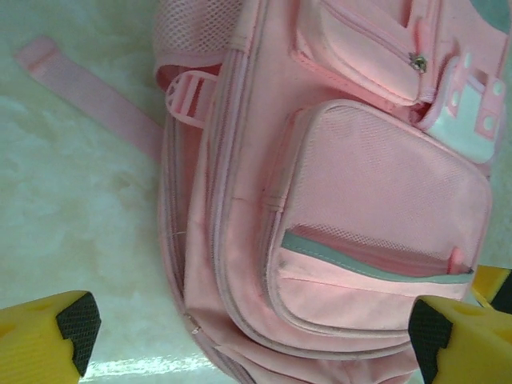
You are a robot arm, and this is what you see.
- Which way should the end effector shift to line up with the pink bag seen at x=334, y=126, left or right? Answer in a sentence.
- The pink bag seen at x=334, y=126 lies to the gripper's right.
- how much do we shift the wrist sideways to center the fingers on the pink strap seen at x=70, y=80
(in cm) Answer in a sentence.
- To line the gripper up with the pink strap seen at x=70, y=80, it needs to move 12.8 cm left.
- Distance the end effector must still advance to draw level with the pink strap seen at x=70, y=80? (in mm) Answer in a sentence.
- Along the tool axis, the pink strap seen at x=70, y=80 sits beyond the tool tip by 159 mm.
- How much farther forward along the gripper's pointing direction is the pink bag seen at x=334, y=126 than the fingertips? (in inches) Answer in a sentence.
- The remaining forward travel before the fingers are even with the pink bag seen at x=334, y=126 is 4.5 in.
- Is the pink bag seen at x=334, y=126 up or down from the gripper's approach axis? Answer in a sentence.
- To aim directly at the pink bag seen at x=334, y=126, the end effector must shift, in its own frame, up.
